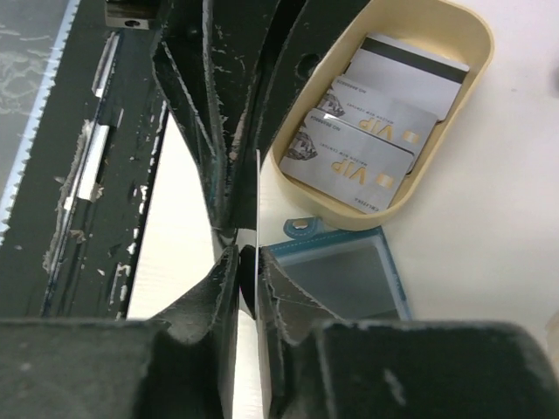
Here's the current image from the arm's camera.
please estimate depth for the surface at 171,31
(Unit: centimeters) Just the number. 13.3
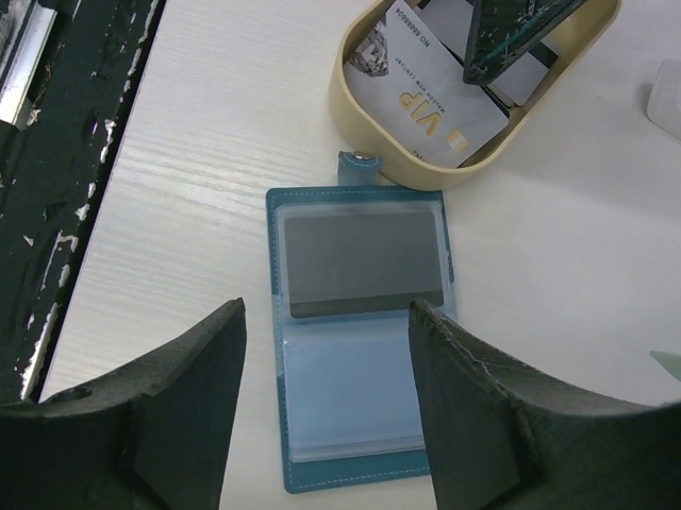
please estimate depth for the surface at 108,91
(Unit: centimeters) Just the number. 24.9
